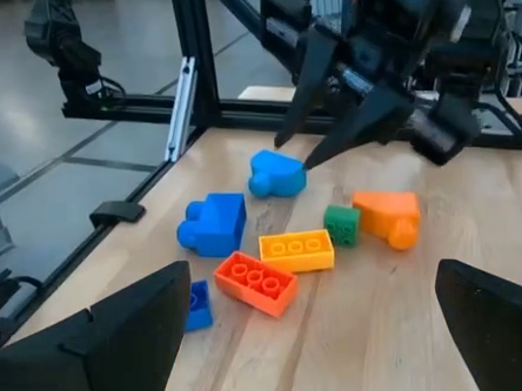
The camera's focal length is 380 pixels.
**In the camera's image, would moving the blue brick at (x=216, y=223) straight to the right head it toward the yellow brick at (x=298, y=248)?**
Yes.

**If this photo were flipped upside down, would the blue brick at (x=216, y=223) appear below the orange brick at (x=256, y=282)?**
Yes.

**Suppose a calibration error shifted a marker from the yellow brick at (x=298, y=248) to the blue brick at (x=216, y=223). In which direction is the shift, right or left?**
Left.

